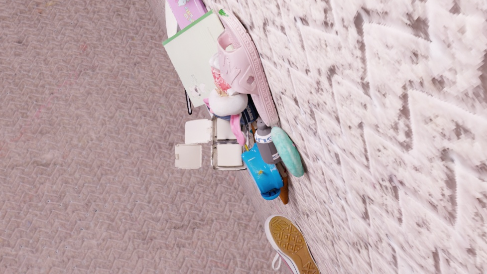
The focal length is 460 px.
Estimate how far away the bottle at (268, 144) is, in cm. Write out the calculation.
Opposite edges: (258, 117), (272, 164)
True span across the view: about 10.0 cm
Span in the image = sqrt((272 - 258)^2 + (164 - 117)^2) = 49 px
Distance = focal length * true span / span in the image = 460 * 10.0 / 49 = 93.9 cm
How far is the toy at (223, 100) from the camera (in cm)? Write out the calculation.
Opposite edges: (215, 53), (243, 146)
True span across the view: about 19.6 cm
Span in the image = sqrt((243 - 215)^2 + (146 - 53)^2) = 97 px
Distance = focal length * true span / span in the image = 460 * 19.6 / 97 = 92.9 cm
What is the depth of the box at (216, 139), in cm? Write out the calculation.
Opposite edges: (174, 148), (243, 148)
True span across the view: about 17.7 cm
Span in the image = 243 - 174 = 69 px
Distance = focal length * true span / span in the image = 460 * 17.7 / 69 = 118.0 cm
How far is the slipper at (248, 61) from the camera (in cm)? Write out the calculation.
Opposite edges: (229, 11), (267, 125)
True span across the view: about 21.4 cm
Span in the image = sqrt((267 - 229)^2 + (125 - 11)^2) = 120 px
Distance = focal length * true span / span in the image = 460 * 21.4 / 120 = 82.0 cm
